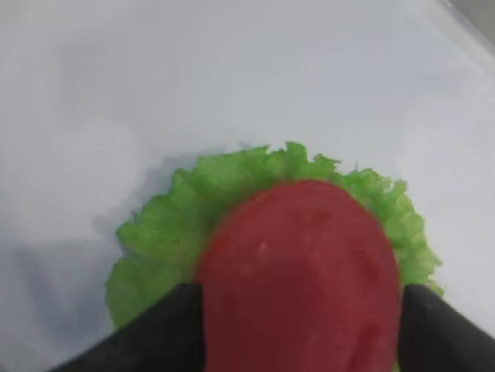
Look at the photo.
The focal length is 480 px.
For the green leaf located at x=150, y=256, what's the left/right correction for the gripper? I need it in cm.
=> 5cm to the left.
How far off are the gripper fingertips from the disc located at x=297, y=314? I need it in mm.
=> About 3mm.
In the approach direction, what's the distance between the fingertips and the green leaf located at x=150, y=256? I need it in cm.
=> About 4cm.
